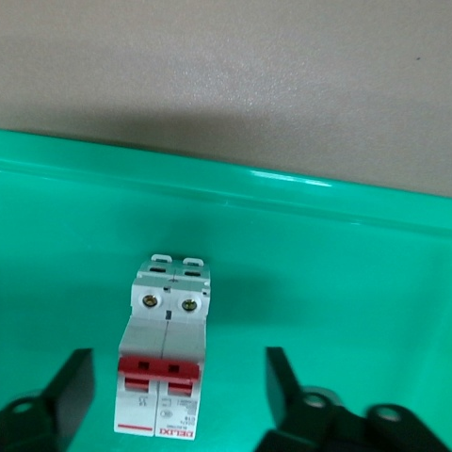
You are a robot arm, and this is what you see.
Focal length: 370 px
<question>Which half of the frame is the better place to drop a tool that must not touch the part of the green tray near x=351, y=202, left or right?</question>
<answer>left</answer>
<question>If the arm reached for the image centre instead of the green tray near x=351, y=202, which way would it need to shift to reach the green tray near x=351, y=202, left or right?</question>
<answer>right</answer>
